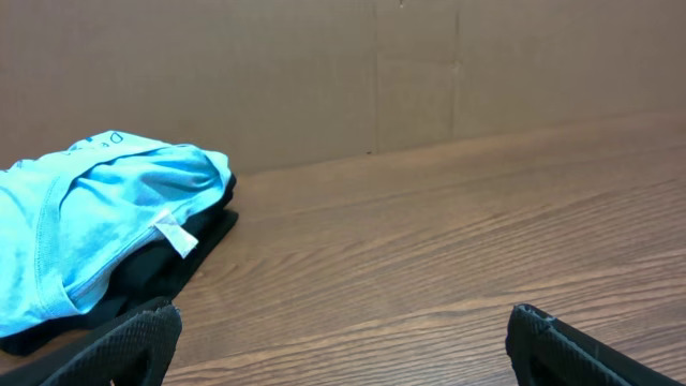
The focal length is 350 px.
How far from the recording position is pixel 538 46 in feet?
2.04

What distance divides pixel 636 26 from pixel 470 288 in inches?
25.89

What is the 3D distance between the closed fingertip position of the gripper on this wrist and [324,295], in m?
0.26

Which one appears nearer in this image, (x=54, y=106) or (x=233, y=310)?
(x=233, y=310)

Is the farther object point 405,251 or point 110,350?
point 405,251

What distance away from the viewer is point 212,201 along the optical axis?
40.0 cm

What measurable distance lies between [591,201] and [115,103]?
0.70 metres

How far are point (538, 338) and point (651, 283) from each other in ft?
1.12

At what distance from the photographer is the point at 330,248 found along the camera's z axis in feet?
1.34

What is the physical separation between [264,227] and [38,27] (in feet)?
1.38

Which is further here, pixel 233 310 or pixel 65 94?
pixel 65 94

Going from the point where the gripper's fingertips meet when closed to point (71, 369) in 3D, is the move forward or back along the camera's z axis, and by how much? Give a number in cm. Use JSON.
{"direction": "back", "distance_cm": 3.6}

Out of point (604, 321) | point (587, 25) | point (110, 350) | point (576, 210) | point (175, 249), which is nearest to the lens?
point (110, 350)

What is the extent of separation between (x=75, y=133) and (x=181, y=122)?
162 millimetres

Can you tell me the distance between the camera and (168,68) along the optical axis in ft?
1.72

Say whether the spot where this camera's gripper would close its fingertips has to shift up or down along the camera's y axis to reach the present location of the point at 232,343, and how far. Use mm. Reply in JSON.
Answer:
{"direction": "down", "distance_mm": 96}

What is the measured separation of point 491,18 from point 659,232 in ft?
1.33

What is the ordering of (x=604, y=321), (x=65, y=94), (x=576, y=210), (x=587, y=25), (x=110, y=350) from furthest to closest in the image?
(x=587, y=25), (x=65, y=94), (x=576, y=210), (x=604, y=321), (x=110, y=350)

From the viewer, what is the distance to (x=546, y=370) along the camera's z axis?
0.261 feet

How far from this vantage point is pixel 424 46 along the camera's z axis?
58.2 centimetres

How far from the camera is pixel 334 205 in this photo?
0.49 m

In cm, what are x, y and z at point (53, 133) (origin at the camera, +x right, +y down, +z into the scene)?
(-45.7, -9.4, 53.8)

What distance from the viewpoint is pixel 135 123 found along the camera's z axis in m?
0.55

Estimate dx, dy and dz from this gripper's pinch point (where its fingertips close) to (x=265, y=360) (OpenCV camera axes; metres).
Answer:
(-0.065, 0.103, 0.188)

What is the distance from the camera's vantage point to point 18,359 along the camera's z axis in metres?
0.30

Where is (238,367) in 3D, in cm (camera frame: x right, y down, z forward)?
(-8.6, 14.0, 28.0)

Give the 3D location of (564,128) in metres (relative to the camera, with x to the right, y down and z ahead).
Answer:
(0.431, -0.130, 0.680)
